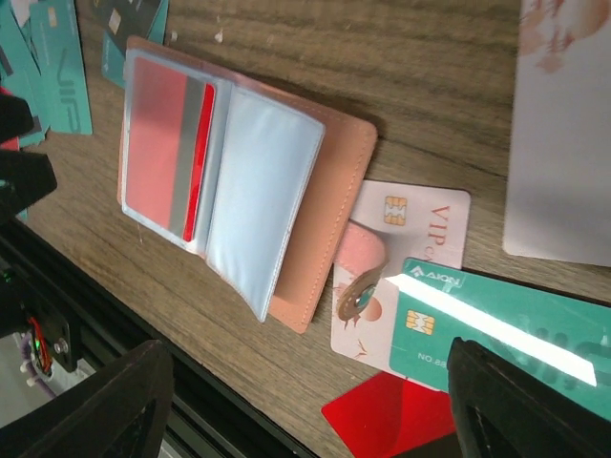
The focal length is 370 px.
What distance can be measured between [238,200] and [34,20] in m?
0.224

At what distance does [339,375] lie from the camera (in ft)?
0.609

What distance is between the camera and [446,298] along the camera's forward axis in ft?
0.473

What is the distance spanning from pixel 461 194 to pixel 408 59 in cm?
5.2

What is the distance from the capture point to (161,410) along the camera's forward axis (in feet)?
0.291

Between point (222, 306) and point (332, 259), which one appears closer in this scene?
point (332, 259)

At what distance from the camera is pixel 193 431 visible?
0.273 metres

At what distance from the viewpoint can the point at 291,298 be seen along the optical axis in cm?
18.1

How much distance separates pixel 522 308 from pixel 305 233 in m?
0.089

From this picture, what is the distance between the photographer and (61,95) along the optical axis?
264 millimetres

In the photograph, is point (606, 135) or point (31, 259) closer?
point (606, 135)

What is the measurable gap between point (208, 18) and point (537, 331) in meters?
0.194

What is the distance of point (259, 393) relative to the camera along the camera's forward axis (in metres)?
0.225

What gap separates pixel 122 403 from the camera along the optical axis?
0.072m

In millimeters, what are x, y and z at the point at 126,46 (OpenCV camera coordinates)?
(-103, -106, 214)

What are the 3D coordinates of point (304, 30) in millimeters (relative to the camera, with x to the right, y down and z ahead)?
(0, -82, 152)

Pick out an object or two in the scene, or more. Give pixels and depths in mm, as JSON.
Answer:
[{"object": "teal card", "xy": [507, 324], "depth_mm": 134}, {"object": "white card", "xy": [420, 214], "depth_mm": 143}]

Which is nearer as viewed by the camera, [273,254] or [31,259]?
[273,254]
